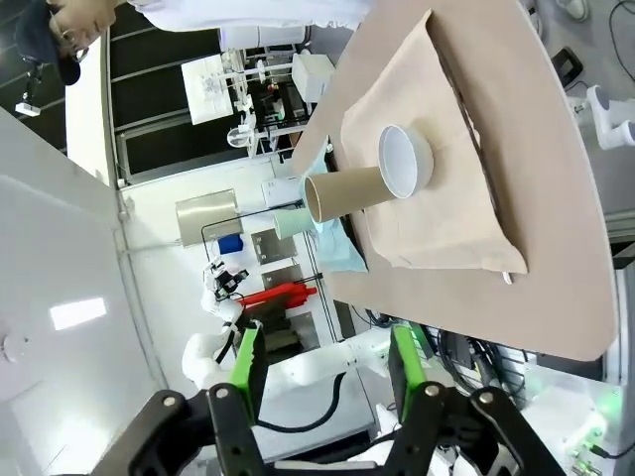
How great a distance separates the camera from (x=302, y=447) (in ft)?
14.980

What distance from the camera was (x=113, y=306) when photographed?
11.839ft

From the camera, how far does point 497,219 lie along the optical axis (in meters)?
0.405

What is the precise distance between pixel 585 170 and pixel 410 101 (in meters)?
0.318

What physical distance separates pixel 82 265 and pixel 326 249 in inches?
121.55

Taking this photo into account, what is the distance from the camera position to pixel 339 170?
3.071ft

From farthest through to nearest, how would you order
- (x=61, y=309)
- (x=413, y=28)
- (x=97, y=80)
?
(x=97, y=80) → (x=61, y=309) → (x=413, y=28)

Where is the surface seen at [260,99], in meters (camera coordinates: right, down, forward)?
(-0.550, -1.378, 3.185)

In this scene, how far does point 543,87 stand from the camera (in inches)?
11.62

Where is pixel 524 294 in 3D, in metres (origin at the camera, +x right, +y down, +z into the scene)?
(0.263, 0.062, 0.408)

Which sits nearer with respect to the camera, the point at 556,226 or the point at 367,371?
the point at 556,226

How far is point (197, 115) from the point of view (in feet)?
10.281

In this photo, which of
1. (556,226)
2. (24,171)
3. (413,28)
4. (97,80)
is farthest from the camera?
(97,80)

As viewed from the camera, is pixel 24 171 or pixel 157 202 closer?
pixel 24 171

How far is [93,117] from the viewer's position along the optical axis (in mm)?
3797

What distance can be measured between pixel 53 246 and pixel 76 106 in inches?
88.63

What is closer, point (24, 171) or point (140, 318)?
point (24, 171)

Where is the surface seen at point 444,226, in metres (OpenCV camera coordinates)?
(0.194, -0.030, 0.538)

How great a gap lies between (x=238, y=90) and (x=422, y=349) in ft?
9.656

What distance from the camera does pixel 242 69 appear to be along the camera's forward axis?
305.6cm

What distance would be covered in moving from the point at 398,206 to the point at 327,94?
37.7 centimetres

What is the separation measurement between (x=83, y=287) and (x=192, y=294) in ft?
5.100

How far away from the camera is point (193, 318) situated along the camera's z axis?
4419 millimetres
